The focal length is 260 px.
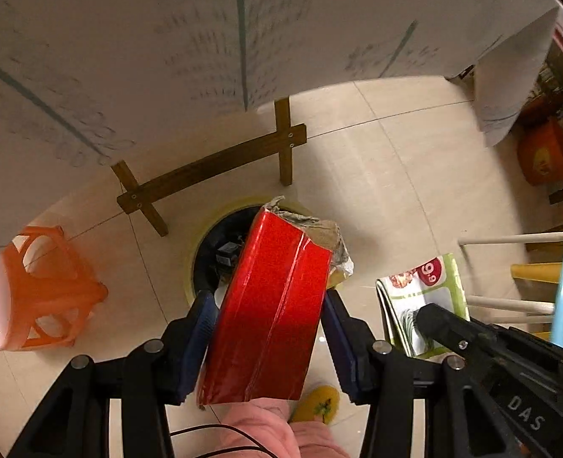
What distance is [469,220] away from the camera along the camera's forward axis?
73.9 centimetres

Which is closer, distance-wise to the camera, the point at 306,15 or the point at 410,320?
the point at 306,15

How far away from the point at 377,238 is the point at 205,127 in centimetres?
55.8

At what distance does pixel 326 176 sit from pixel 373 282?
307mm

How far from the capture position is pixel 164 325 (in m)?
0.571

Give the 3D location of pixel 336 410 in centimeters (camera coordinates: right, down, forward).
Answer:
(15.9, 49.2, 57.4)

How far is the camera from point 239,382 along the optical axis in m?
0.083

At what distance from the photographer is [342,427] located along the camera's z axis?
0.577m

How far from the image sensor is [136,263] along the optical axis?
1.904 ft

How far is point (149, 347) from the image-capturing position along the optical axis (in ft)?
0.228

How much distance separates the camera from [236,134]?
2.180ft

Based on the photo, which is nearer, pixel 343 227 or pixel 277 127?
pixel 277 127

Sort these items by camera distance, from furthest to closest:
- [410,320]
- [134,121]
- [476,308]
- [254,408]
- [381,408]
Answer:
[476,308] > [254,408] > [410,320] > [134,121] > [381,408]

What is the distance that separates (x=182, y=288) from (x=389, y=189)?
0.620m

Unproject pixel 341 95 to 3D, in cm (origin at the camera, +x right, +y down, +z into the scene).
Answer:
(19.4, -41.7, 72.7)

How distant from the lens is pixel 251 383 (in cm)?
8.5

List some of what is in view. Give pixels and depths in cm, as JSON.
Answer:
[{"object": "red box", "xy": [274, 309], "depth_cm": 9.5}, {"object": "counter", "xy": [222, 51], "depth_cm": 8.5}]

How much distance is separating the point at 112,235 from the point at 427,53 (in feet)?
2.367
